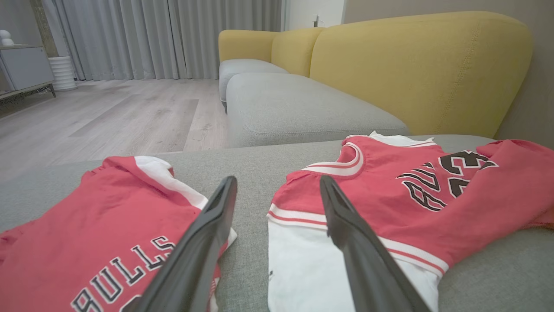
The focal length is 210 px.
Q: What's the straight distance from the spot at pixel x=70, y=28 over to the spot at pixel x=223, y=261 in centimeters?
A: 400.9 cm
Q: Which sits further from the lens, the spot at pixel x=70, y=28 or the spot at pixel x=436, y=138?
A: the spot at pixel x=70, y=28
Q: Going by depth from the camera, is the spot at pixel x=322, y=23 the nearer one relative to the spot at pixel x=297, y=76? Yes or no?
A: no
